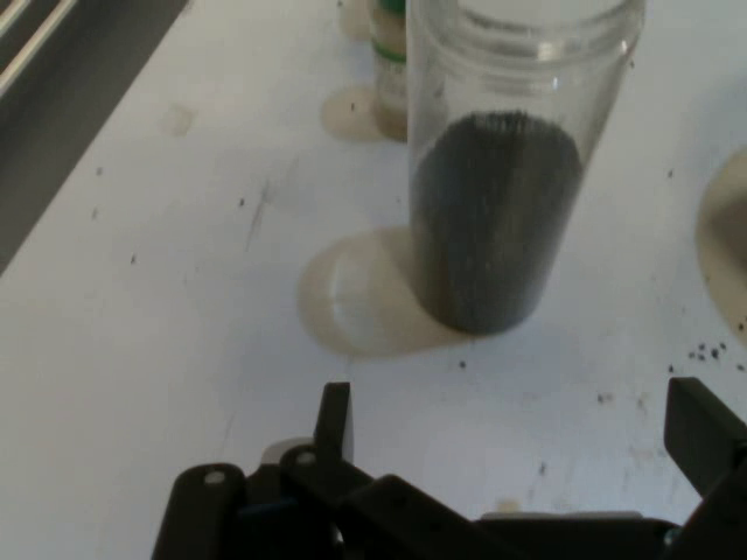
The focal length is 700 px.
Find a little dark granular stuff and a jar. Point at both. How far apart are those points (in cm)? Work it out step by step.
Little dark granular stuff: pixel (494, 189), depth ≈ 22.7 cm
Jar: pixel (515, 84), depth ≈ 18.7 cm
Offset across the image ≈ 2.3 cm
Depth offset = 22.7 - 18.7 = 4.0 cm
Straight-line distance = √(offset across the image² + depth offset²) = √(2.3² + 4.0²) = 4.6 cm
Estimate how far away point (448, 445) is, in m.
0.303
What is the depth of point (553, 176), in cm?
22.3
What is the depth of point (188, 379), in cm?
32.5
